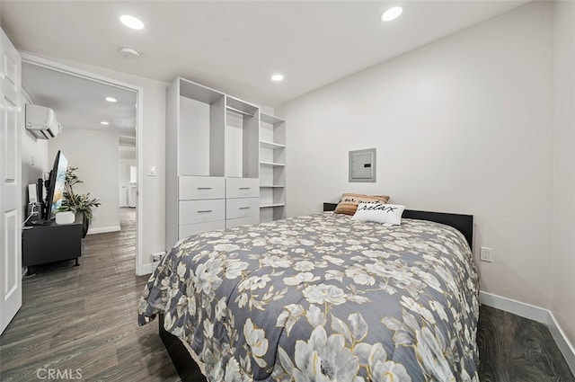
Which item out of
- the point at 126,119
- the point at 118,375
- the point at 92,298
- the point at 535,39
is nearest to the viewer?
the point at 118,375

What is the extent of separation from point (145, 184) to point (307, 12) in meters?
2.45

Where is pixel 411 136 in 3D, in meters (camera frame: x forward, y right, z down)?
(2.39, 1.28, -0.57)

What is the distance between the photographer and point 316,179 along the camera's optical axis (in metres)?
3.30

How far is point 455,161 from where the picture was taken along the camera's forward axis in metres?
2.10

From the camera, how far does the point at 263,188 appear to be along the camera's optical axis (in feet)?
12.7

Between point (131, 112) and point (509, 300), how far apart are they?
555 cm

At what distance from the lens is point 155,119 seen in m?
2.82

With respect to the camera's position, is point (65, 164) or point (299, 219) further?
point (65, 164)

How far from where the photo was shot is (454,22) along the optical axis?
6.41 ft

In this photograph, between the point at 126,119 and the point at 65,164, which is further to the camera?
the point at 126,119

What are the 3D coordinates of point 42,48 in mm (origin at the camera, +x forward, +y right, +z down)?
(2146, -2275, -1319)

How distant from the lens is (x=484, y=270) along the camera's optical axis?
78.3 inches

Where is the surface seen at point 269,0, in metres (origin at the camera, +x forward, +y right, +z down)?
(1.67, -0.13, -1.38)

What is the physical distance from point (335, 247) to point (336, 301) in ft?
1.91

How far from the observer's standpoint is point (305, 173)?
344 centimetres

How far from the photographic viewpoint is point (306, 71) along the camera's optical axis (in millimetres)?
2738

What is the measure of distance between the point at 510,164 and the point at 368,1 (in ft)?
5.51

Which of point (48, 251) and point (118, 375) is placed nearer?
point (118, 375)

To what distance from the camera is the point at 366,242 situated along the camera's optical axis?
1378 mm

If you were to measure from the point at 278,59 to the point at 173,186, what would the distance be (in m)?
1.82

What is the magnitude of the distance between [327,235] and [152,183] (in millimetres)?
2294

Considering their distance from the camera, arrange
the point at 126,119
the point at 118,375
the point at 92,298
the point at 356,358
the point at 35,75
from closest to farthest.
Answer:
the point at 356,358 → the point at 118,375 → the point at 92,298 → the point at 35,75 → the point at 126,119
